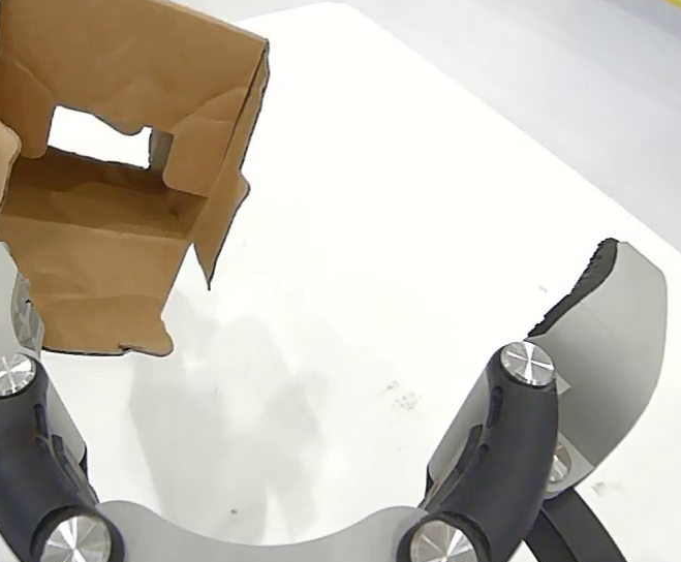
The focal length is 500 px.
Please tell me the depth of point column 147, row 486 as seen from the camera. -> 32.6cm or so.
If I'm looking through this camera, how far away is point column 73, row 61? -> Maybe 13.4cm.
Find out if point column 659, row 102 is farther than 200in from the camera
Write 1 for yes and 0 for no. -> 0
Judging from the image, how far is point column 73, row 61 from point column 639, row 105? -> ~207.2cm
